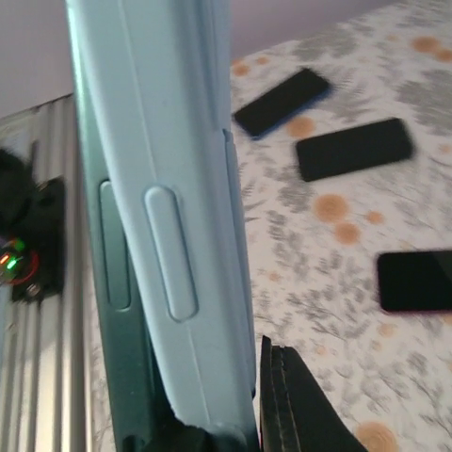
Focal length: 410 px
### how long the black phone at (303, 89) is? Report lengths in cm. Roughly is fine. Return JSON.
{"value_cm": 14}

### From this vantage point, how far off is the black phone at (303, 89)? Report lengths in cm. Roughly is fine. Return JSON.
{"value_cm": 61}

